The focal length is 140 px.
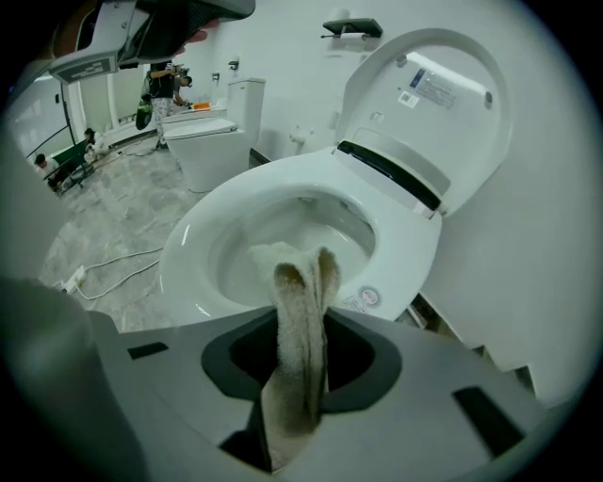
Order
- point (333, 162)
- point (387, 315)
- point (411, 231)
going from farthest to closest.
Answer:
point (333, 162)
point (411, 231)
point (387, 315)

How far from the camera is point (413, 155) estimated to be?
0.29 metres

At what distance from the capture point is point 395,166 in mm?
283

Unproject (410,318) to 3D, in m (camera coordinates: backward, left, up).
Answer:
(-0.598, -0.570, -0.430)

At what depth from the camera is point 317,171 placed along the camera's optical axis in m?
0.32

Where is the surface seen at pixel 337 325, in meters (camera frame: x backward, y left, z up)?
(-0.079, -0.021, -0.054)

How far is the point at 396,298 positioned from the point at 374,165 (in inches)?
11.66

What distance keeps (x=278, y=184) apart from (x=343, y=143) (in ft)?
0.77

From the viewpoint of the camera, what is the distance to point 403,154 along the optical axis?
30.8cm

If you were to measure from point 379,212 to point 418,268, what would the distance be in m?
0.14

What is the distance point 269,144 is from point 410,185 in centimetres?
120.7

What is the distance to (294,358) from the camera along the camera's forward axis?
0.08 meters

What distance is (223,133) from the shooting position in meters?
0.64

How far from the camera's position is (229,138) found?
2.245ft

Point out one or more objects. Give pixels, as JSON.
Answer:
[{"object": "folded beige terry cloth", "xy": [300, 312]}]

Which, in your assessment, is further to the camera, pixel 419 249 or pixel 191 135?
pixel 191 135

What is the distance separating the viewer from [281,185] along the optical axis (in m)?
0.28

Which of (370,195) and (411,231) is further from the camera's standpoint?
(370,195)
